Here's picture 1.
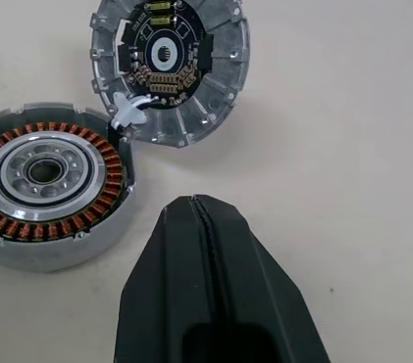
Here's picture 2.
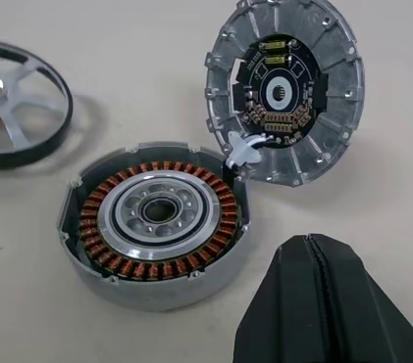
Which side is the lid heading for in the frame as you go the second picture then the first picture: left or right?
left
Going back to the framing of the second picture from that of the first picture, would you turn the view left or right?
left
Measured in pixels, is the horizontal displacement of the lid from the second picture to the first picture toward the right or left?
left
